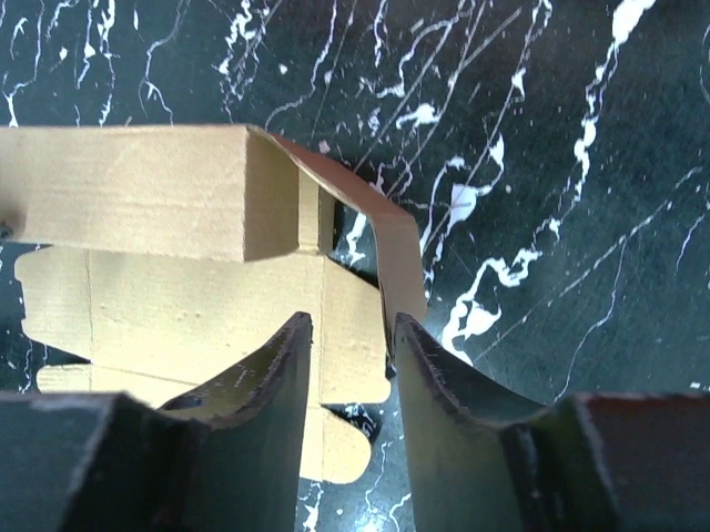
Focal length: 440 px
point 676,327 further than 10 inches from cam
Nope.
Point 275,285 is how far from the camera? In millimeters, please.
Approx. 254 millimeters.
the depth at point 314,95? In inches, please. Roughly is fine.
Approx. 9 inches.
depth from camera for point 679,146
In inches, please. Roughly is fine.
Approx. 8 inches.
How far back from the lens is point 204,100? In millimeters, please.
Approx. 252 millimeters.
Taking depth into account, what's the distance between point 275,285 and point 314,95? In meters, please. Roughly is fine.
Approx. 0.11 meters.
